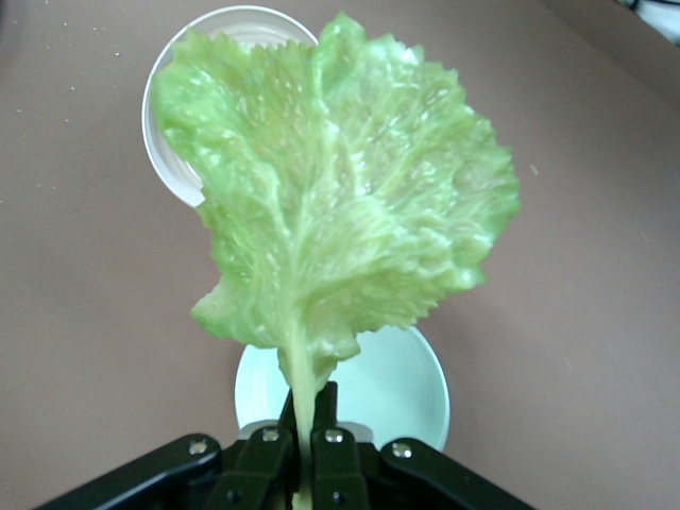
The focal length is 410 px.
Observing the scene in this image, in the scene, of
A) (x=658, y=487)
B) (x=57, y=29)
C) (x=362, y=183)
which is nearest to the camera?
(x=362, y=183)

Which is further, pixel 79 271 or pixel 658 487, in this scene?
pixel 79 271

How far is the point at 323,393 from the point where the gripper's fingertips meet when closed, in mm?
22

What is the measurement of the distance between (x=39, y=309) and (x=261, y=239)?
17.76 inches

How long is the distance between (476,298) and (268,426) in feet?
0.955

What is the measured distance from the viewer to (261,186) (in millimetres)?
125

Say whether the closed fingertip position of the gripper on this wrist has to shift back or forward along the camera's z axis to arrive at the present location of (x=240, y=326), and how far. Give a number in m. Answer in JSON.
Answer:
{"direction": "back", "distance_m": 0.022}

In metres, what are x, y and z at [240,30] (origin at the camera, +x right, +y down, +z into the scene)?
(-0.097, -0.217, 0.390)

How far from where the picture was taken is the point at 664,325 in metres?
0.350

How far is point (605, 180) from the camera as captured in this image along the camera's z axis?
35.6cm

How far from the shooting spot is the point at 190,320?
0.422 metres

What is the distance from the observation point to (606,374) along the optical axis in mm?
358

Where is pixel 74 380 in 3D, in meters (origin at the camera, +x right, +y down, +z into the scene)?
(-0.293, 0.136, 0.446)

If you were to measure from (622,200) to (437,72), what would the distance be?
12.23 inches

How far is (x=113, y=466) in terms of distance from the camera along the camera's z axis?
1.444ft

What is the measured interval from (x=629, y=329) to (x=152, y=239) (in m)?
0.462

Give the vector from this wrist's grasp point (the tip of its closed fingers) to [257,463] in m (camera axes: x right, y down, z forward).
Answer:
(-0.011, -0.007, -0.059)

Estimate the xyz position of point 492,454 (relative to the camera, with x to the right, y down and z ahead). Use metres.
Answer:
(0.138, 0.181, 0.375)

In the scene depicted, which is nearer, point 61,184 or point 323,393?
point 323,393

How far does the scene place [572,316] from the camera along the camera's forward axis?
36.2cm

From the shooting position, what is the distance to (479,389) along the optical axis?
37.6 centimetres

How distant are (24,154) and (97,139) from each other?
9.1cm

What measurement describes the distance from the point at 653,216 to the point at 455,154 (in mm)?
318

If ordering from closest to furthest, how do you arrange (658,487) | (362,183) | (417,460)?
(417,460)
(362,183)
(658,487)

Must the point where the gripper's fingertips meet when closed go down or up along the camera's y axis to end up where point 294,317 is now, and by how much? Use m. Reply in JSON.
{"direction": "up", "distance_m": 0.040}

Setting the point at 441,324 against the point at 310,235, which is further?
the point at 441,324

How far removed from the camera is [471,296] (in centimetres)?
37.6
